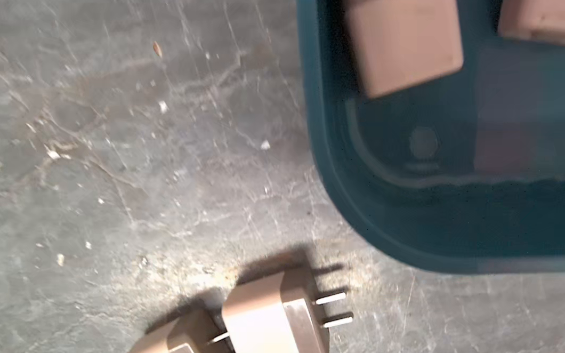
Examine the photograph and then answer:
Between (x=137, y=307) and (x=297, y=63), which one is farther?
(x=137, y=307)

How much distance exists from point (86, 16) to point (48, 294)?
143 mm

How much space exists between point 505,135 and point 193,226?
0.16 m

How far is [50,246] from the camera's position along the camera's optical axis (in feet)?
0.68

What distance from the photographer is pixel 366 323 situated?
0.19 metres

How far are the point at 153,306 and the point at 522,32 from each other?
0.717 feet

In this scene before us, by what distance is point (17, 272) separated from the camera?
8.31 inches

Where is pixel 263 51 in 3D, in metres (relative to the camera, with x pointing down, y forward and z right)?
(-0.054, 0.177, -0.008)

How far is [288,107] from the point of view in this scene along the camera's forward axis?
0.18m

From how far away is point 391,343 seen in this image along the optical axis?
0.19 m

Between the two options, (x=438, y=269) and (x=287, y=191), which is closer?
(x=438, y=269)

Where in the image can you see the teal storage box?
(523,222)

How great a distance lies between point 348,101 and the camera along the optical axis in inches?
6.81

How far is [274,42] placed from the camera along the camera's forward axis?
0.577ft

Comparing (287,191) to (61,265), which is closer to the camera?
(287,191)

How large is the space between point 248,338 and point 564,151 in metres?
0.18

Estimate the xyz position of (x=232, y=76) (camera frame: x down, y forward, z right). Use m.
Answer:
(-0.044, 0.181, -0.023)

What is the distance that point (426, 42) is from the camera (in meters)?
0.14
